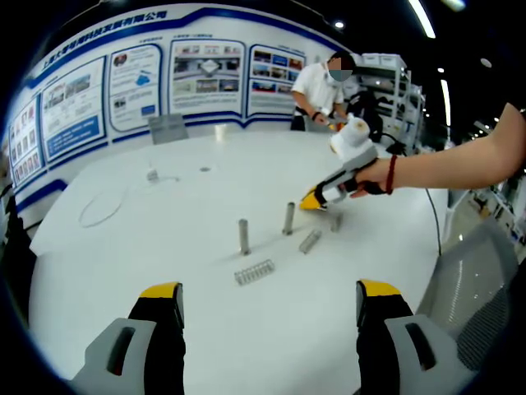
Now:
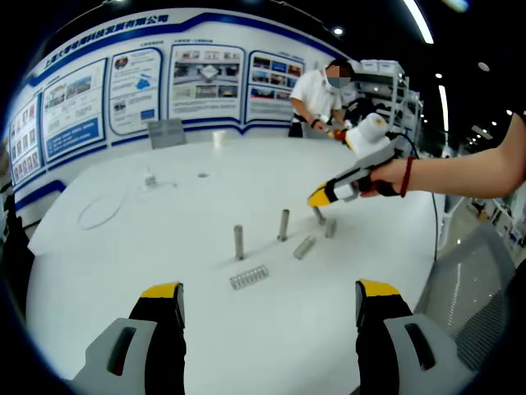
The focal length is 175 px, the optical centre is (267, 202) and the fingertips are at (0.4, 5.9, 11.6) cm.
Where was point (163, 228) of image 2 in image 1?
[166, 224]
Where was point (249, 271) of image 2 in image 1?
[254, 266]
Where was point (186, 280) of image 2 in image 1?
[187, 278]
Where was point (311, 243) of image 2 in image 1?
[317, 237]
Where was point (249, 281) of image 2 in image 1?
[255, 277]
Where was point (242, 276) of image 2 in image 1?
[247, 271]
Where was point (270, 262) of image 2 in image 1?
[276, 257]
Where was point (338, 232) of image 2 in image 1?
[344, 226]
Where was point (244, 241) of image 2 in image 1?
[249, 235]
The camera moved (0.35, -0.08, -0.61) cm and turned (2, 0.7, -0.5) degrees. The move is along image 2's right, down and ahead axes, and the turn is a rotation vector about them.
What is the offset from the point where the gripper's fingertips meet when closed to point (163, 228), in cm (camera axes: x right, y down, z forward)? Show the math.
Match in image 1: (166, 224)
Lens distortion: too large to triangulate
Depth ~ 29.1 cm
Right of the camera ~ -19.9 cm
Down from the camera ~ 5.1 cm
Offset = (right, down, depth) - fingertips = (-19.9, 5.1, 29.1) - (0.4, 5.9, 11.6) = (-20.3, -0.8, 17.5) cm
Would the fingertips close on that exact spot? no
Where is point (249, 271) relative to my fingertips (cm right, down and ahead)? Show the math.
Match in image 1: (254, 266)
Lens distortion: small
Without the rotation = (254, 266) rotated by (-2, -0.7, 0.5) degrees = (251, 273)
Parallax in x = 251 - 249 = 2 px, too small to triangulate
Depth ~ 22.2 cm
Right of the camera ~ -2.4 cm
Down from the camera ~ 9.4 cm
Offset = (right, down, depth) - fingertips = (-2.4, 9.4, 22.2) - (0.4, 5.9, 11.6) = (-2.8, 3.5, 10.6) cm
Would the fingertips close on that exact spot? no
